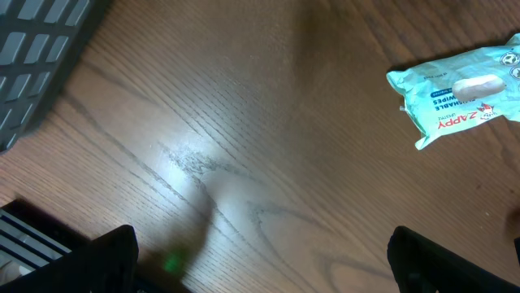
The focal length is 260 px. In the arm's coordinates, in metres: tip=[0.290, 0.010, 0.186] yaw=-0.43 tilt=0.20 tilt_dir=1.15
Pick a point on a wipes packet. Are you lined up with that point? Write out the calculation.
Wipes packet: at (475, 76)
Going straight down, the gripper lands at: (261, 131)
Offset right in the image ~ 0.195 m
Offset up in the image ~ 0.061 m
Image right, in the arm's axes = (cos(yaw), sin(yaw)) = (cos(-0.43), sin(-0.43)) = (0.909, -0.417)
Image up, in the arm's axes = (-sin(yaw), cos(yaw)) = (0.417, 0.909)
Move = offset right * image right + offset up * image up = 0.195 * (0.909, -0.417) + 0.061 * (0.417, 0.909) = (0.203, -0.026) m
New position = tip + move = (0.290, 0.010) + (0.203, -0.026) = (0.493, -0.016) m
Distance to move = sqrt(0.203**2 + (-0.026)**2) = 0.205 m
Lined up (within 0.02 m)? 0.205 >= 0.02, so no
